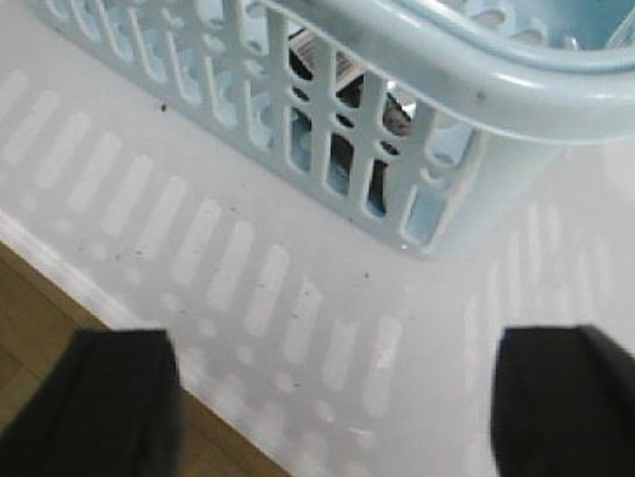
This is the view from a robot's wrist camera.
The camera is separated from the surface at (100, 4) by 35 cm.
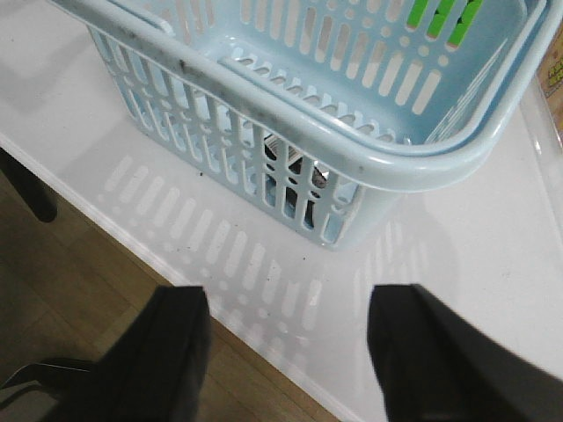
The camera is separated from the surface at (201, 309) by 10 cm.
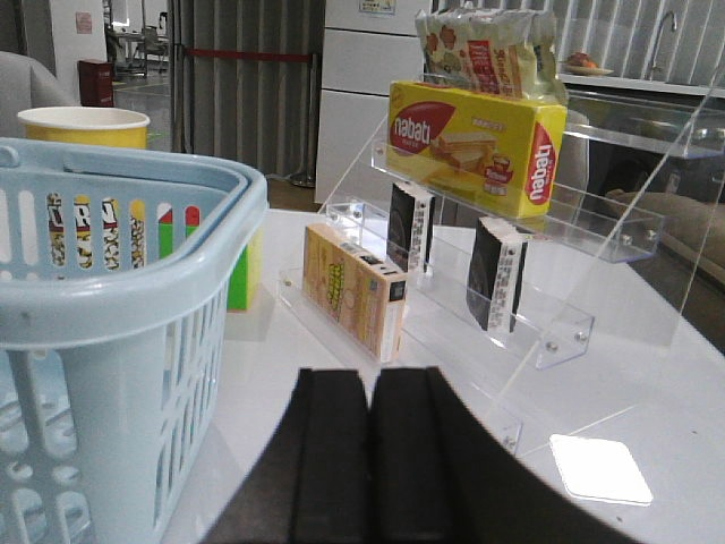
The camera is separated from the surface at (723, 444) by 44 cm.
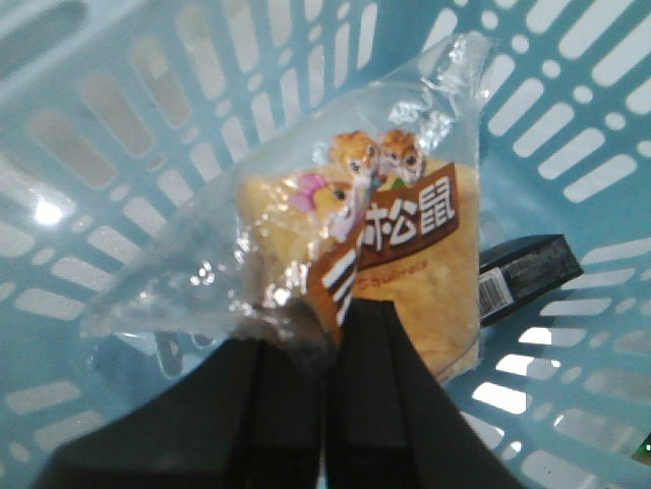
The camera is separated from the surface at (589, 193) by 27 cm.
